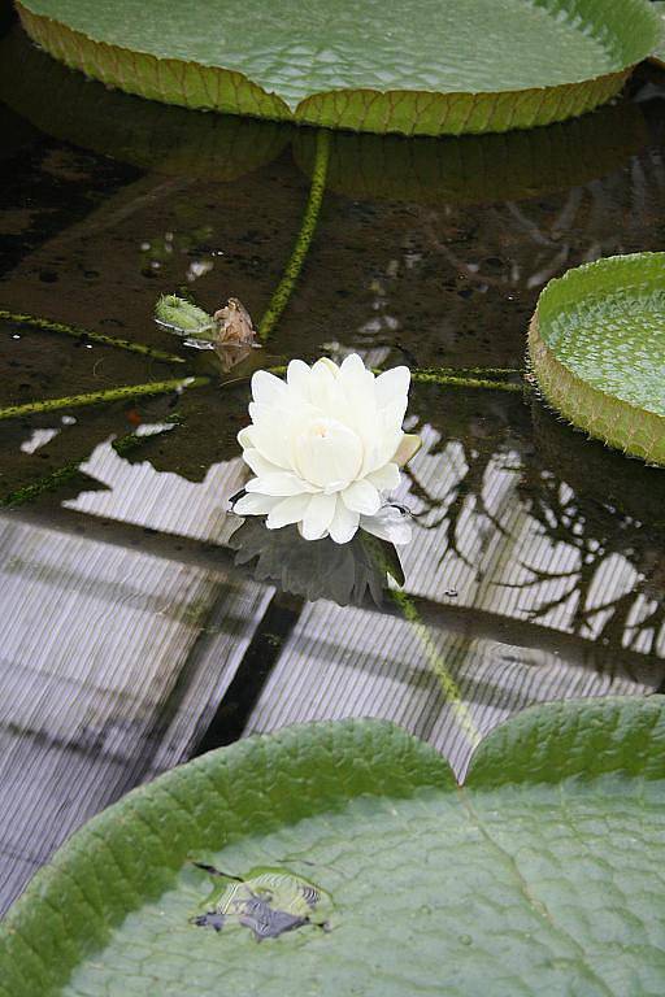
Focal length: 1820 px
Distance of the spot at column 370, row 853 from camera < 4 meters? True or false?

True.

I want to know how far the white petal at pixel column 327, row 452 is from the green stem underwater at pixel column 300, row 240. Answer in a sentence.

From the white petal at pixel column 327, row 452 to the green stem underwater at pixel column 300, row 240 it is 0.96 meters.

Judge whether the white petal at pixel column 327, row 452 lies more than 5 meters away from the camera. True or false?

False.

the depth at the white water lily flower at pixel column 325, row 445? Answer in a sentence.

The estimated depth of the white water lily flower at pixel column 325, row 445 from the camera is 2.52 meters.

